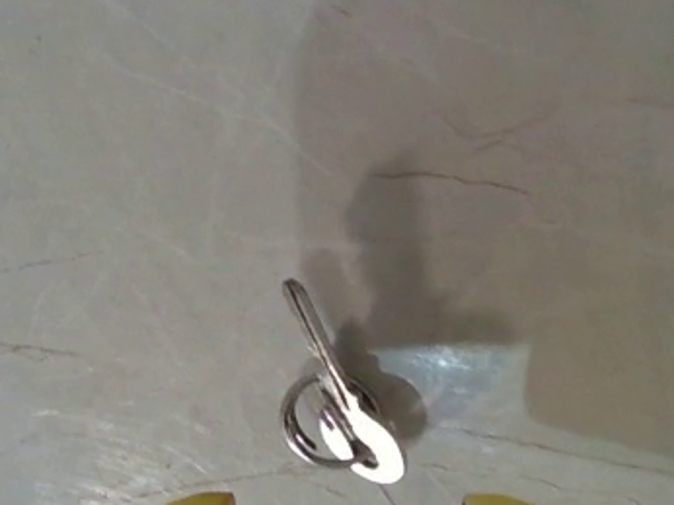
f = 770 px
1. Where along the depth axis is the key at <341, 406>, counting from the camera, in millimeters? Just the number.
113
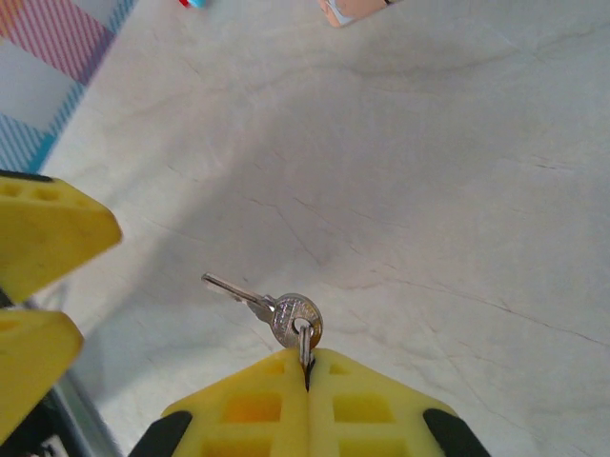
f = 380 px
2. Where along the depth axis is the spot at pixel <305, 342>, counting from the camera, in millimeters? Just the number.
89
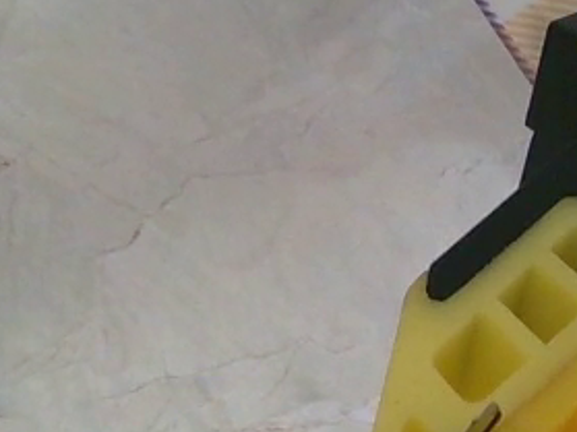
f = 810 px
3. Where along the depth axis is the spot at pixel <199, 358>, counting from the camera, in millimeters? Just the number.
309
